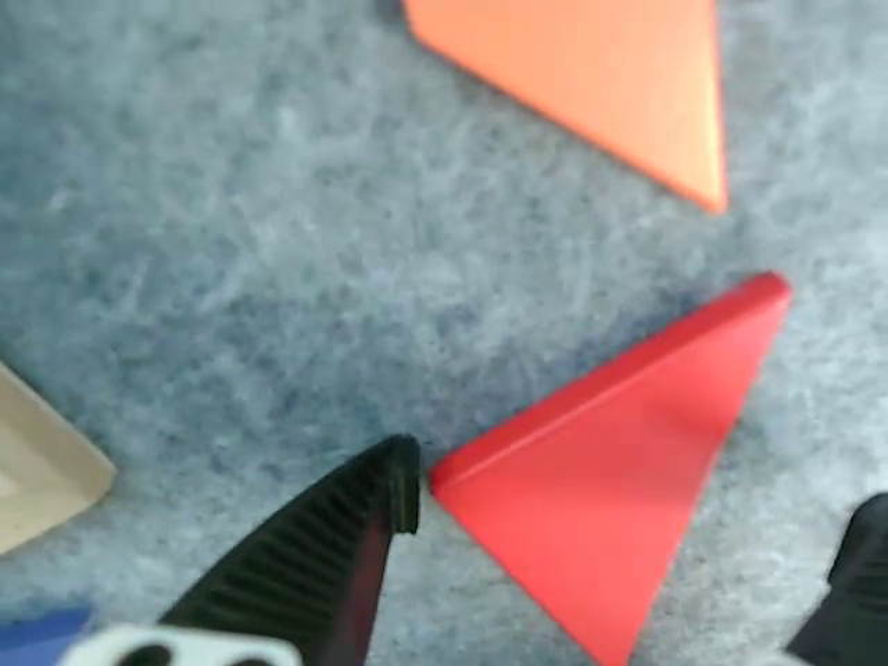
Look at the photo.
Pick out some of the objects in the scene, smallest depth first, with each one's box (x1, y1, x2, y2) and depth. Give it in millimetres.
orange block: [407, 0, 727, 212]; 80 mm
beige wooden block: [0, 364, 115, 554]; 107 mm
red triangle block: [432, 273, 791, 666]; 116 mm

